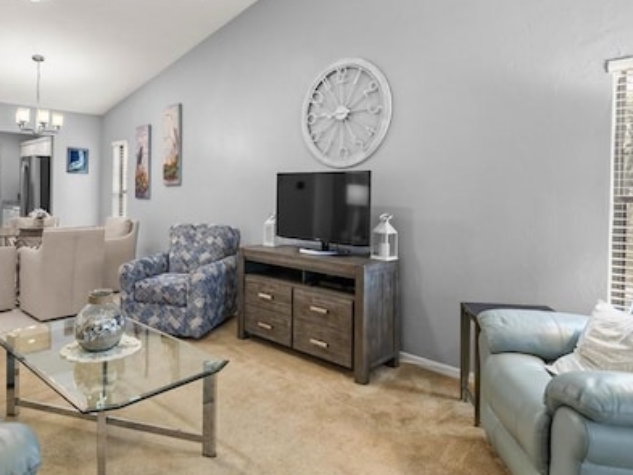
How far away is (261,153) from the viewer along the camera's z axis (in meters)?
4.17

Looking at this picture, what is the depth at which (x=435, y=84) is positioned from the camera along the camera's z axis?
3096mm

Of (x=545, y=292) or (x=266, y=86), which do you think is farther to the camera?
(x=266, y=86)

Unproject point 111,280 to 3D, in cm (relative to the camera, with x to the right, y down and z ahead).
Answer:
(-229, 47, 483)

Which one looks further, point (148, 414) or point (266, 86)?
point (266, 86)

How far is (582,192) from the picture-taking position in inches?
105

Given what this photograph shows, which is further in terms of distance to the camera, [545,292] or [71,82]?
[71,82]

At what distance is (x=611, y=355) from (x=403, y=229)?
1584 mm

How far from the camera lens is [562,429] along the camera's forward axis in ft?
5.23

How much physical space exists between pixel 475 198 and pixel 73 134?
5.82 meters

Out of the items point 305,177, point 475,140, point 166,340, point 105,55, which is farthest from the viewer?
point 105,55

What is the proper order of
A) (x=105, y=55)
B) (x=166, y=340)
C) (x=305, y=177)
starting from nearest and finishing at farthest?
1. (x=166, y=340)
2. (x=305, y=177)
3. (x=105, y=55)

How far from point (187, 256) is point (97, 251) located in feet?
3.11

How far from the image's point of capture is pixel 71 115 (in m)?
6.17

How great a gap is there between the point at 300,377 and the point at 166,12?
347 centimetres

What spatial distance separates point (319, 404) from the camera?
2689mm

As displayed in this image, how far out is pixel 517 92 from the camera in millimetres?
2792

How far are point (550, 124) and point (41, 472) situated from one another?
3.17m

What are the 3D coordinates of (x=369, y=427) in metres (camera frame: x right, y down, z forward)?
(0.26, 0.97, 2.47)

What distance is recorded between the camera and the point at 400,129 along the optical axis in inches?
129

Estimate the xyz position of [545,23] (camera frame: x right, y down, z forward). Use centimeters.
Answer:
(134, -128, 267)

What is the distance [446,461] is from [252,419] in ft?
3.21

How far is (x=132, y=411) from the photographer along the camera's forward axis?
2465mm
